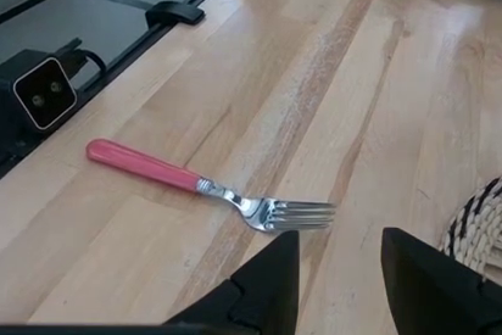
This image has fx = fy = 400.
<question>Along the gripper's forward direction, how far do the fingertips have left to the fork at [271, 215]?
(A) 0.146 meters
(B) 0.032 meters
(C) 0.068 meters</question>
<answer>(A)</answer>
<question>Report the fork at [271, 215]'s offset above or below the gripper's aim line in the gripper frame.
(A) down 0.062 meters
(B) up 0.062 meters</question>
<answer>(A)</answer>
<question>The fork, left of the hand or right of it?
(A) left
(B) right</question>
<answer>(A)</answer>
